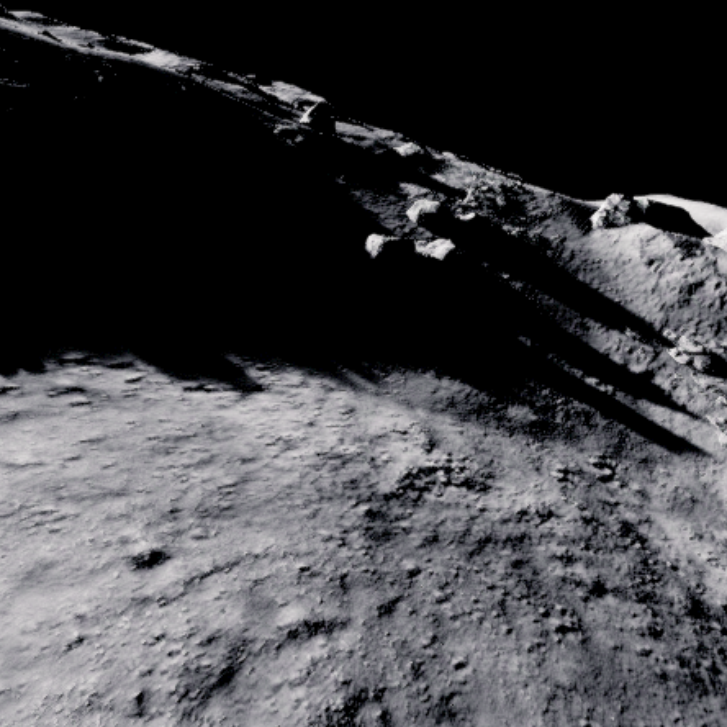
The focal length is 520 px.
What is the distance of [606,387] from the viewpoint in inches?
1250

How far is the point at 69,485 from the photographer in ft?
38.0

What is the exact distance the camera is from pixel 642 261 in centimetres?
4188

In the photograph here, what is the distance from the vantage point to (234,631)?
1012cm

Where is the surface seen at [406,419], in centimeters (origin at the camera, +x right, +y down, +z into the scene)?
(158, 211, 2134)

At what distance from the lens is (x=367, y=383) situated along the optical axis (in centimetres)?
2296

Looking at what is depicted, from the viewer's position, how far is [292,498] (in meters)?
14.1

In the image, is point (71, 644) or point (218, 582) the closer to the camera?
point (71, 644)

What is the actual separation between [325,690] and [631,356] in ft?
101

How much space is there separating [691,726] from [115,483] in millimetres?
13713

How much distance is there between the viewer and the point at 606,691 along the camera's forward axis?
42.0 feet

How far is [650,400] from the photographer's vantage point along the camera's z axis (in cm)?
3184

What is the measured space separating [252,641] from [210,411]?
768 cm

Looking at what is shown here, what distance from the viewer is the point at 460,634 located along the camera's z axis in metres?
12.3

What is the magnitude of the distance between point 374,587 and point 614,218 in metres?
43.6

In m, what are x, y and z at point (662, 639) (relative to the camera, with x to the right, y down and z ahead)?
(7.60, 7.01, 15.48)

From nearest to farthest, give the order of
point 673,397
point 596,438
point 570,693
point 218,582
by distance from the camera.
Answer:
point 218,582 → point 570,693 → point 596,438 → point 673,397

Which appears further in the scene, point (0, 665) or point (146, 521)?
point (146, 521)

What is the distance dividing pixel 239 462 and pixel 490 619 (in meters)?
7.15

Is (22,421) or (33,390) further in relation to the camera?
(33,390)

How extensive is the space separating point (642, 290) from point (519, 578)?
31.0 meters

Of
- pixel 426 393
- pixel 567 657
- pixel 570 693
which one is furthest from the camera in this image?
pixel 426 393

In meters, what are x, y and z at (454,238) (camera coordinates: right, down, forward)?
(6.70, -9.65, 39.84)
